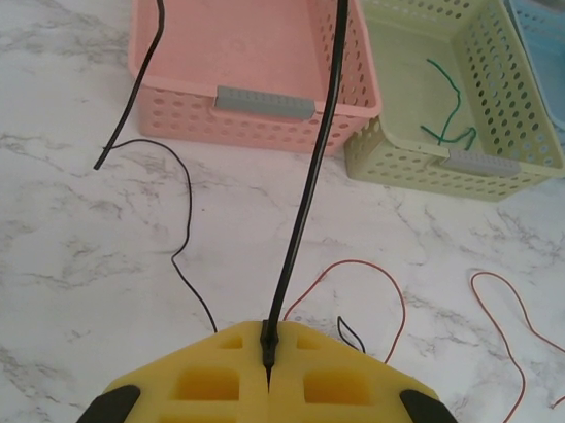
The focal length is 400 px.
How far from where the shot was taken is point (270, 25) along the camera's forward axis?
47.6cm

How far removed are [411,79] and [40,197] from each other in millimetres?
440

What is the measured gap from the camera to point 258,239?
35.1 cm

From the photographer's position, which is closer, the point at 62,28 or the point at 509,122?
the point at 62,28

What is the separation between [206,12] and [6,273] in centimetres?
34.0

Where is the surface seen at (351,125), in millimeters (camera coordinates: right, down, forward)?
(60, -76, 360)

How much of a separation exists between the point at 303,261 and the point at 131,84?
0.23m

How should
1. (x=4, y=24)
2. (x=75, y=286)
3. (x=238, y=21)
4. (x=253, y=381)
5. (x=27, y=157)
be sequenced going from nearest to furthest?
1. (x=253, y=381)
2. (x=75, y=286)
3. (x=27, y=157)
4. (x=4, y=24)
5. (x=238, y=21)

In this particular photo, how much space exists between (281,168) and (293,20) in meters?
0.21

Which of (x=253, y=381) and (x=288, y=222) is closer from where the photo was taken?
(x=253, y=381)

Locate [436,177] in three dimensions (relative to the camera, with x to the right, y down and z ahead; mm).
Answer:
(154, -34, 409)

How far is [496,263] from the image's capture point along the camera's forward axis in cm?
42.9

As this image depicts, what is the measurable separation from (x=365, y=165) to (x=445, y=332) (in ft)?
0.56

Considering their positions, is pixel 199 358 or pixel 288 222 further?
pixel 288 222

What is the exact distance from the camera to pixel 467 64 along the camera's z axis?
54.7 cm

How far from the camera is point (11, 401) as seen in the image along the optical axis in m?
0.24

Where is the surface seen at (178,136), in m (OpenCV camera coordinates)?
(-0.094, -0.068, 0.362)

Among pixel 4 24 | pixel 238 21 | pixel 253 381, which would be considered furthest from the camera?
pixel 238 21

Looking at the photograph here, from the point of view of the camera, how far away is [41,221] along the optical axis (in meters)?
0.30

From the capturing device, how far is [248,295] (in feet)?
1.07

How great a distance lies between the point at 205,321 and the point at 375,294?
155 mm

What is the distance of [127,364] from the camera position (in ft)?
0.90

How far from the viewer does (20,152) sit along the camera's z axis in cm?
31.6
